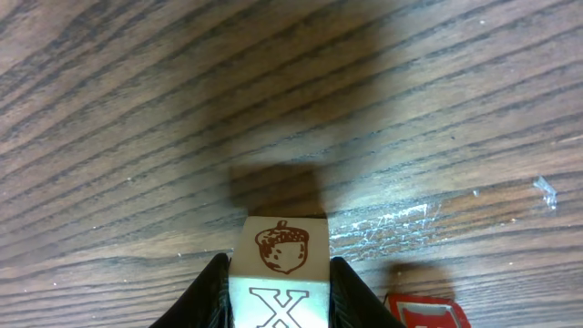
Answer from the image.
**How far must the fingertips go to be at the cream cube (cm)? Answer in JSON.**
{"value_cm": 0.6}

